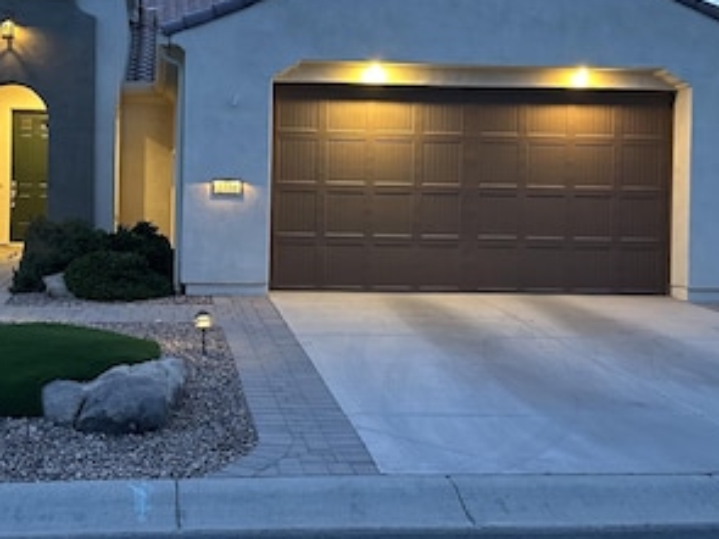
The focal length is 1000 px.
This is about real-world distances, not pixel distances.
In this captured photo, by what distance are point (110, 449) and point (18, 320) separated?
187 inches

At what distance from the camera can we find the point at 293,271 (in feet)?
44.0

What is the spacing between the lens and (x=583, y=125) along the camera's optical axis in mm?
13818

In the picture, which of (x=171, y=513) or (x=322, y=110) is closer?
(x=171, y=513)

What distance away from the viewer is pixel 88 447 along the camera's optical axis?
643 cm

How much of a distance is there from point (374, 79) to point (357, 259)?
2.43m

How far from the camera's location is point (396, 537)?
5460 millimetres

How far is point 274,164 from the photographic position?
13.2m

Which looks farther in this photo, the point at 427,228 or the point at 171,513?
the point at 427,228

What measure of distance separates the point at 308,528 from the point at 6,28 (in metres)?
13.1

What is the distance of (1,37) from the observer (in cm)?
1609

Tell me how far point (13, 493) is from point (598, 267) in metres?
10.0

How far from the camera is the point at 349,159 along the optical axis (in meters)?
13.3

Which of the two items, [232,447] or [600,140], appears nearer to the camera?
[232,447]

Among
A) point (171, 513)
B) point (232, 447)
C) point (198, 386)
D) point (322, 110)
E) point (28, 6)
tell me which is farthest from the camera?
point (28, 6)

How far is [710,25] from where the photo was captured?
531 inches

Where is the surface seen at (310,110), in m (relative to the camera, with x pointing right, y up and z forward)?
(-0.66, 2.13, 13.22)

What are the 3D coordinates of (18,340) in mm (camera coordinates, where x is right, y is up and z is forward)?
(-2902, -601, 8318)

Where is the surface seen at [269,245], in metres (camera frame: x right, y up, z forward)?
(-1.19, 0.33, 13.01)

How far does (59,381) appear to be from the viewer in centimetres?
715

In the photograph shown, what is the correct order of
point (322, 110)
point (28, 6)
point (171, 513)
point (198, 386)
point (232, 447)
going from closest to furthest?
point (171, 513) < point (232, 447) < point (198, 386) < point (322, 110) < point (28, 6)

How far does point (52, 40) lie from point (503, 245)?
8339mm

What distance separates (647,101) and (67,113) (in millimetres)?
9246
